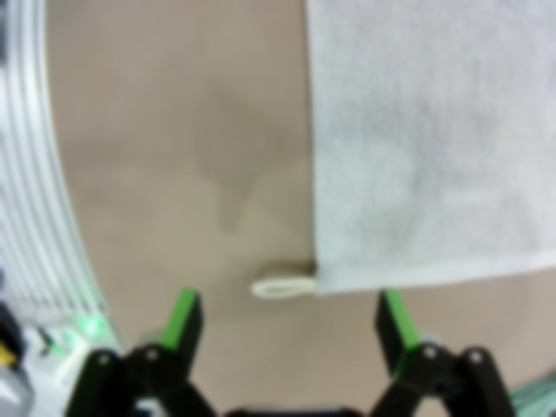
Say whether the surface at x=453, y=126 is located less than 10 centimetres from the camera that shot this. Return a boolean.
False

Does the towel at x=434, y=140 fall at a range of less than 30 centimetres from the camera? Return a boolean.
True

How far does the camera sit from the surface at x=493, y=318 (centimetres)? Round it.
Approximately 20 centimetres.

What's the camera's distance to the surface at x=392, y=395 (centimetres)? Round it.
Approximately 7 centimetres.

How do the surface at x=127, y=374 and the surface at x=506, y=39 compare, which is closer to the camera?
The surface at x=127, y=374.

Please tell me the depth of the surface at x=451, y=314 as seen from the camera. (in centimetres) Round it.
Approximately 19 centimetres.

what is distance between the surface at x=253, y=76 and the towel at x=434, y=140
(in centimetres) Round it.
Approximately 10 centimetres.

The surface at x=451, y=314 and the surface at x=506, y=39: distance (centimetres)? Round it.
Approximately 18 centimetres.

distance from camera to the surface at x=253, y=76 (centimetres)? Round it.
Approximately 14 centimetres.

